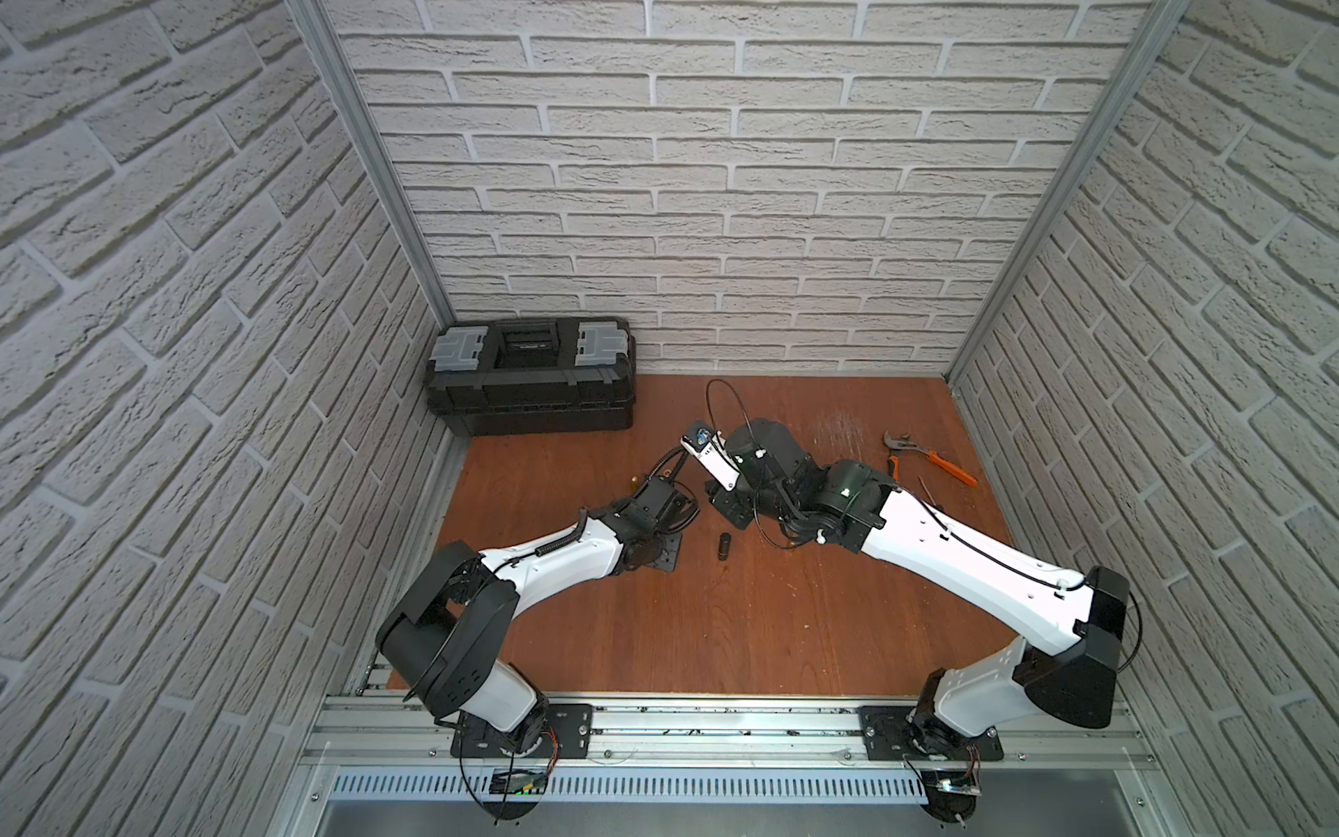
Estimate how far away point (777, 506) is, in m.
0.553
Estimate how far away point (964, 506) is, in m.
1.010
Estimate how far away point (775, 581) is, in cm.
91.1
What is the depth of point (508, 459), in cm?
108.1
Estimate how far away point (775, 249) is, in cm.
102.1
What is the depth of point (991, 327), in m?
1.115
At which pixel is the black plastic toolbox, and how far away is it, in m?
(475, 376), 0.979 m
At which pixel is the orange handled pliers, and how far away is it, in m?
(893, 446), 1.089 m
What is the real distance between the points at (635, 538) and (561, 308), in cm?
66.9
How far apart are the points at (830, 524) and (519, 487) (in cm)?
72.6
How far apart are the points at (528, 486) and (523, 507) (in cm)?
4.6
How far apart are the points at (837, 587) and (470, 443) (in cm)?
80.4
